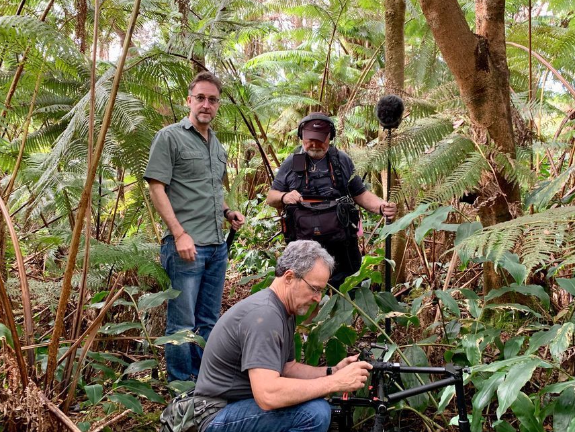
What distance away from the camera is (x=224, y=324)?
7.09 feet

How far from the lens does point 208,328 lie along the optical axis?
324 cm

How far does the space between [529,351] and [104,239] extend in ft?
9.58

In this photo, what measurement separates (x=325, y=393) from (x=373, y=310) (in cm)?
67

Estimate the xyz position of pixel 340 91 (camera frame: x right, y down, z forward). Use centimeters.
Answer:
(71, -164, 688)

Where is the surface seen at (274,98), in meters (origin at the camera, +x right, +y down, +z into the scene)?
(-0.10, -0.92, 4.08)

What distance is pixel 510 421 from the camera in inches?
95.4

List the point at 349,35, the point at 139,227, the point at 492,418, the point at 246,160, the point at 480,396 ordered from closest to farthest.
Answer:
the point at 480,396
the point at 492,418
the point at 139,227
the point at 349,35
the point at 246,160

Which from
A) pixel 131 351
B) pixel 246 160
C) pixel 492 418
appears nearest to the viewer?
pixel 492 418

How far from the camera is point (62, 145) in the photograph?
8.18 feet

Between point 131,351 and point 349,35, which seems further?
point 349,35

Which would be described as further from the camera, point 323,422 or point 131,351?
point 131,351

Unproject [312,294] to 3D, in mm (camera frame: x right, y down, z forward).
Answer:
(104, 321, 2139)

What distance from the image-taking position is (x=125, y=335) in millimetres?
3642

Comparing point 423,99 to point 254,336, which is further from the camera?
point 423,99

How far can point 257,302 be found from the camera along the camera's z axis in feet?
6.96

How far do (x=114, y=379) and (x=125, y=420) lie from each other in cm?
32

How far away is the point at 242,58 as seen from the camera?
971 cm

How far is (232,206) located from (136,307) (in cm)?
179

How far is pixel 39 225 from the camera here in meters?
5.44

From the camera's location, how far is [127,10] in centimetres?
352

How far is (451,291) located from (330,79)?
4802mm

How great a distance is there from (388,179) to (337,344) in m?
0.87
